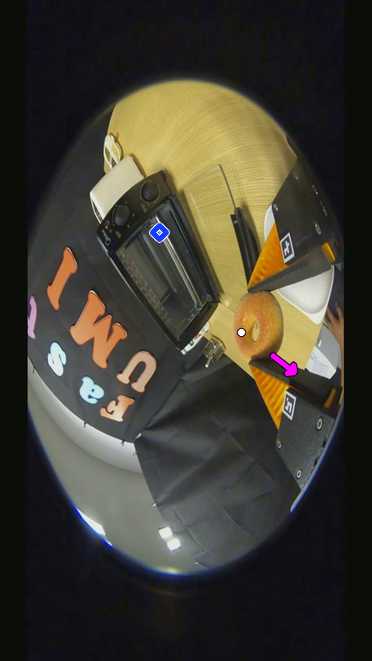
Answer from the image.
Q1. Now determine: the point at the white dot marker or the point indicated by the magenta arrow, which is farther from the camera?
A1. point at the white dot marker

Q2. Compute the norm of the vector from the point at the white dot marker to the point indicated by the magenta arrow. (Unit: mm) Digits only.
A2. 72

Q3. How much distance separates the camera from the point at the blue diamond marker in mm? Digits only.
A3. 286

